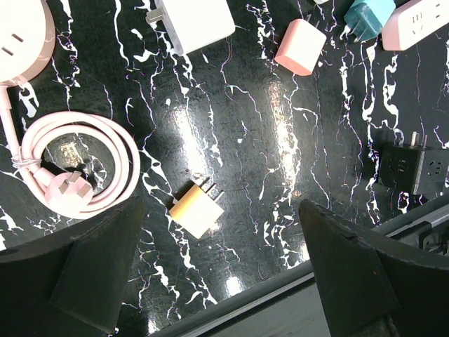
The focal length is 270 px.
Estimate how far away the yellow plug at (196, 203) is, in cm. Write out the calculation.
Physical span ≈ 4.4 cm
Edges: (186, 193), (215, 221)
Span in the image = √((215 − 186)² + (221 − 193)²) = 40 px
Distance from the camera = focal length × physical span / span in the image = 270 × 4.4 / 40 = 29.7 cm
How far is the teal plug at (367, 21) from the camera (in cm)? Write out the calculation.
Physical span ≈ 4.5 cm
Edges: (345, 21), (386, 21)
Span in the image = 386 − 345 = 41 px
Distance from the camera = focal length × physical span / span in the image = 270 × 4.5 / 41 = 29.6 cm
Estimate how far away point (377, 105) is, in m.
0.372
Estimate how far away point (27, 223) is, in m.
0.260
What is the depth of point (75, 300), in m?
0.082
